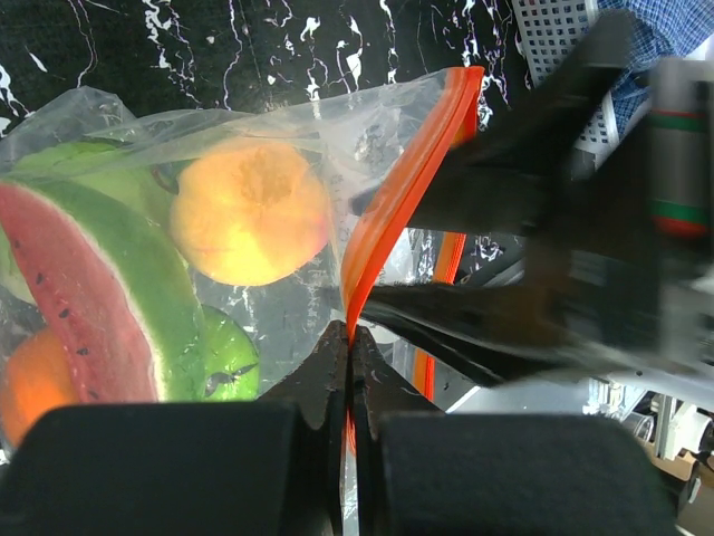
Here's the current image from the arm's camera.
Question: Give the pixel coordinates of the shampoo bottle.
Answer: Can't see any shampoo bottle.

Question: Estimate depth: the zip-top bag at pixel (279,113). [mm]
Answer: 330mm.

